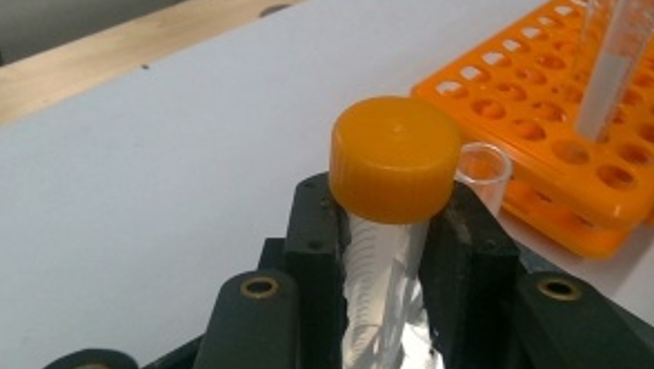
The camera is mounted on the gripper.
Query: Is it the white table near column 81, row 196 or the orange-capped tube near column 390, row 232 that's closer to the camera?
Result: orange-capped tube
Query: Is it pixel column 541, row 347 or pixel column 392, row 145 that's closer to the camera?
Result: pixel column 541, row 347
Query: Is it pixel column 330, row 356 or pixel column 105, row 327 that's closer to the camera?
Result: pixel column 330, row 356
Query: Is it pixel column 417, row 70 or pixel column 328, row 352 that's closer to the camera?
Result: pixel column 328, row 352
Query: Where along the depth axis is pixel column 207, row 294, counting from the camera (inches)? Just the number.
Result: 8.7
